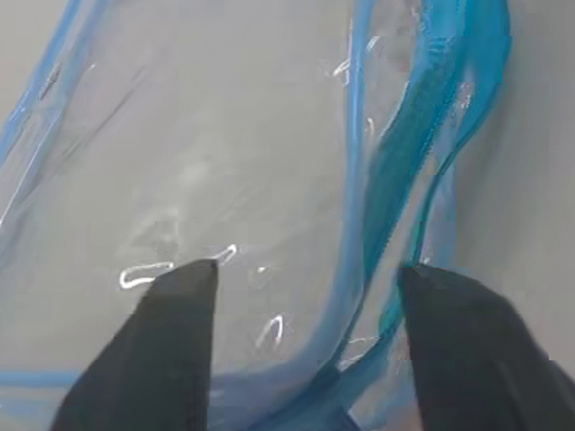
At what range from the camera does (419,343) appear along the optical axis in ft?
0.296

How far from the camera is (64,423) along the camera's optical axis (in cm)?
6.5

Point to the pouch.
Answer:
(200, 143)

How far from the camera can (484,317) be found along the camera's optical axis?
0.245ft

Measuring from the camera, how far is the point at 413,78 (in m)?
0.134

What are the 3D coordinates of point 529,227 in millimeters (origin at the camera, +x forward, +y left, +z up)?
(133, -56, -3)

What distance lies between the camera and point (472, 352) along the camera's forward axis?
7.2 cm

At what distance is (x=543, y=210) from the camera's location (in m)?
0.134

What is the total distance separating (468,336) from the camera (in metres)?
0.073

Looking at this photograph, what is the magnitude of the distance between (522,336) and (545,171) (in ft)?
0.257

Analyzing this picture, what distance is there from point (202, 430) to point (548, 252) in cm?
9.3

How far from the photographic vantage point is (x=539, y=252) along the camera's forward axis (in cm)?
13.0

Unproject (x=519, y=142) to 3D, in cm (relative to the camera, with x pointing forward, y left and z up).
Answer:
(14.2, -5.7, 1.8)
